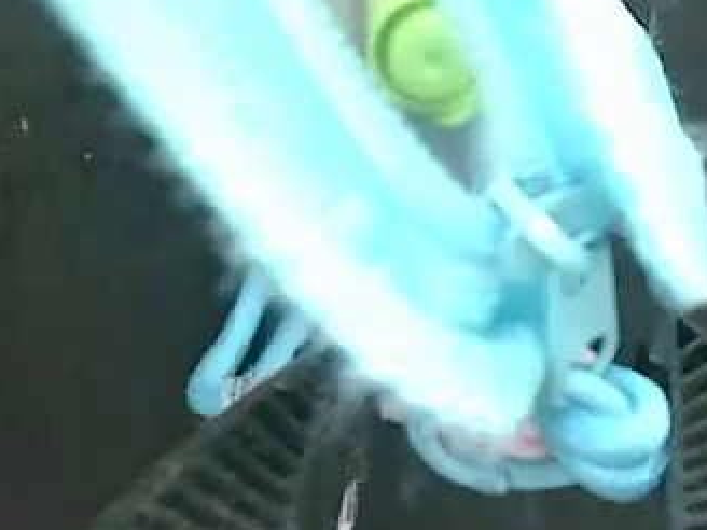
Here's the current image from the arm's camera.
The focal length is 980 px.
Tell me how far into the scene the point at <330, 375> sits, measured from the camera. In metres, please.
Around 0.124 m.
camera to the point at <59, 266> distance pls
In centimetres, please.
Around 21.3 cm.
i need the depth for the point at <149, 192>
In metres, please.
Around 0.221 m.
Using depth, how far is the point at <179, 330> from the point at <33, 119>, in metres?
Around 0.055 m.
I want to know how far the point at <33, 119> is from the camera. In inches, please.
Around 8.6 in.
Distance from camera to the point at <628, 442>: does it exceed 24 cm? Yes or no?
No.
